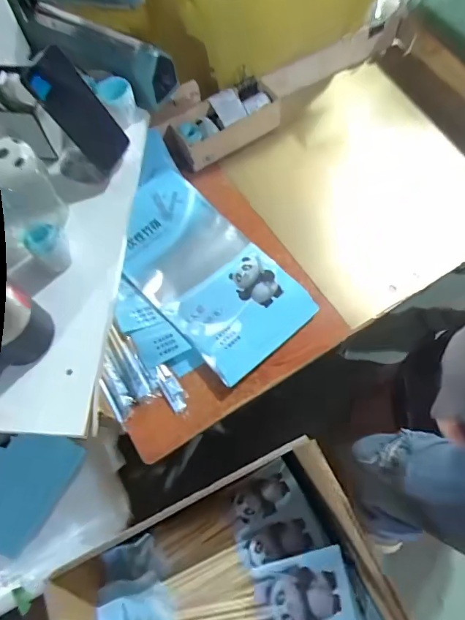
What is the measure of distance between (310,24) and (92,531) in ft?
3.38

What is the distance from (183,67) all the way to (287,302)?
0.62 m

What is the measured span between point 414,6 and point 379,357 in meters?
0.82

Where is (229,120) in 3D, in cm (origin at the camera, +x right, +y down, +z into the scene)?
(-0.5, -36.7, 80.4)

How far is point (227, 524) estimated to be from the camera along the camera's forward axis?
639mm

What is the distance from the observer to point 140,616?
544 millimetres

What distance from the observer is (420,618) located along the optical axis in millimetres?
981

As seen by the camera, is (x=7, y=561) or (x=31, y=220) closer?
(x=31, y=220)

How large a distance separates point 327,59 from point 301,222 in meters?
0.34

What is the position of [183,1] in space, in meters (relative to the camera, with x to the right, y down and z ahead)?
(-0.084, -0.531, 0.717)

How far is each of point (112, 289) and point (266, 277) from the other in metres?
0.25

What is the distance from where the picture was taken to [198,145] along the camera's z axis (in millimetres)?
756

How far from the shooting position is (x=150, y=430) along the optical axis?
605 millimetres

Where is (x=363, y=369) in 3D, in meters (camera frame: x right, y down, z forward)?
(0.380, 0.173, 1.205)

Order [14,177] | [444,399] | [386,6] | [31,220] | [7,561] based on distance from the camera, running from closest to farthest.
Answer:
1. [444,399]
2. [14,177]
3. [31,220]
4. [7,561]
5. [386,6]

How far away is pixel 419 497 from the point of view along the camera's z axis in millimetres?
525

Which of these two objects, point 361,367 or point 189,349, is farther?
point 361,367

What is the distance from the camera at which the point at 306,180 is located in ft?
3.04

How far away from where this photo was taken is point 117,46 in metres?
0.67

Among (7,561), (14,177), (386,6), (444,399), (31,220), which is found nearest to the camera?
(444,399)

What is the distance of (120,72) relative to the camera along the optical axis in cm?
68.8

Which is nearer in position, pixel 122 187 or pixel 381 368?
pixel 122 187

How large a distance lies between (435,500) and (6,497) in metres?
0.67
